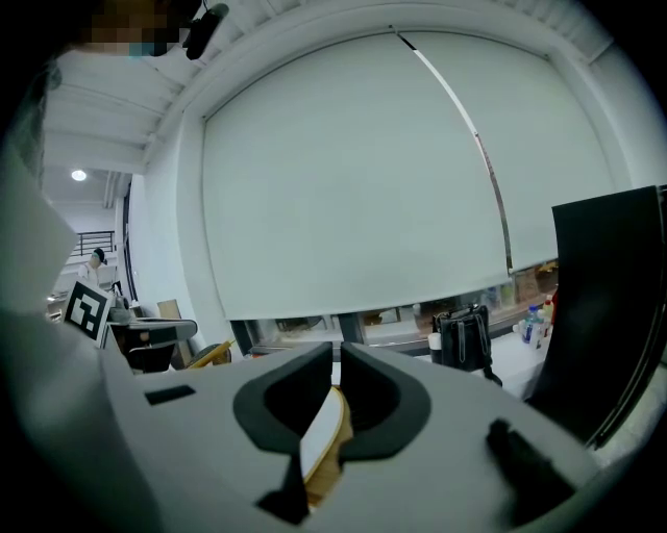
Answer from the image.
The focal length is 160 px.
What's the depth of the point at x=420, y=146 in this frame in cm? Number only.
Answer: 56.2
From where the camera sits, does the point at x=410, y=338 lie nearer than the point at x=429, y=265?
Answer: No
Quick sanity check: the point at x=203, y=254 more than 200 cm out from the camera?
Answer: No
